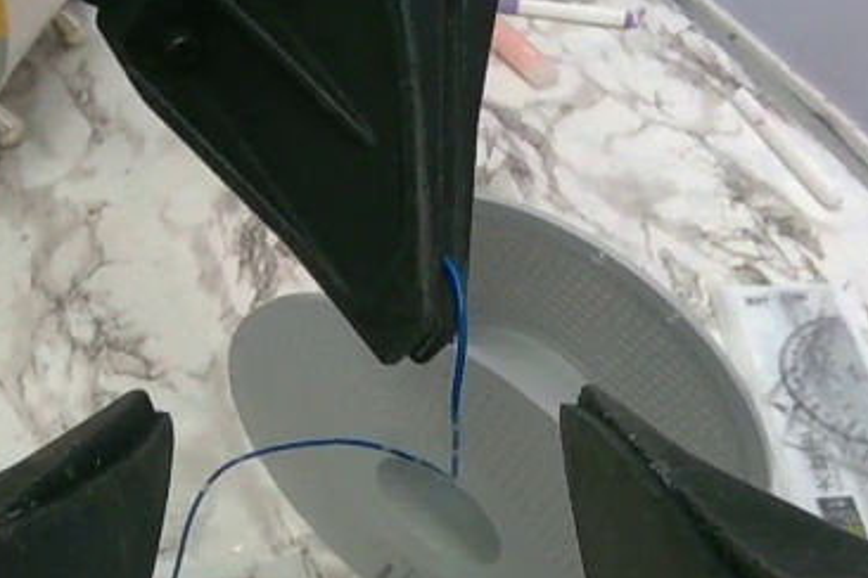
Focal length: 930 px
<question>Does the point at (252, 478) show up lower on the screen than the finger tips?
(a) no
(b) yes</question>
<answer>b</answer>
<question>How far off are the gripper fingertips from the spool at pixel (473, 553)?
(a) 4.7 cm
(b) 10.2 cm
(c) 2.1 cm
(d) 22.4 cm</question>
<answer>d</answer>
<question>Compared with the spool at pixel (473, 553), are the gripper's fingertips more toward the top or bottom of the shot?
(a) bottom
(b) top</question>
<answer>b</answer>
